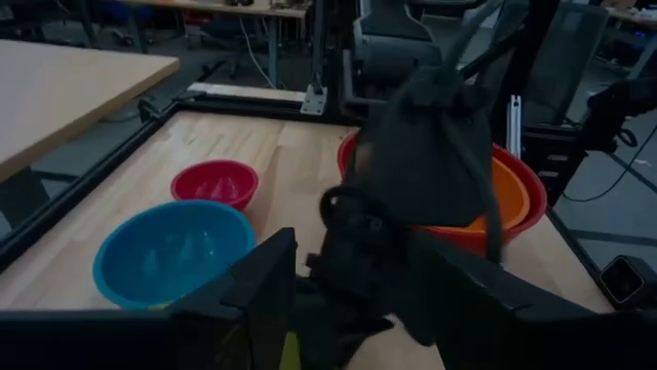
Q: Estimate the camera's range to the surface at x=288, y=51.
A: Approx. 405.9 cm.
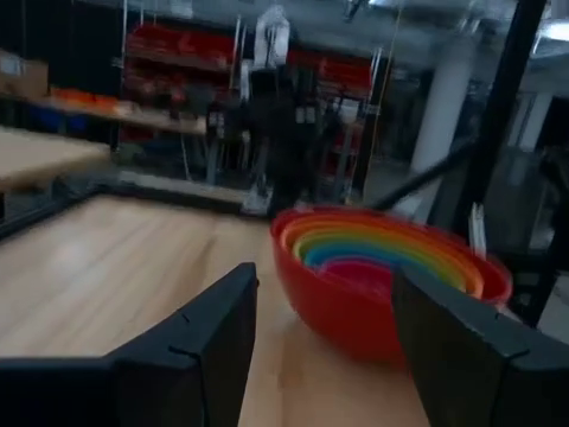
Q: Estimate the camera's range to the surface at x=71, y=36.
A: Approx. 360.2 cm.
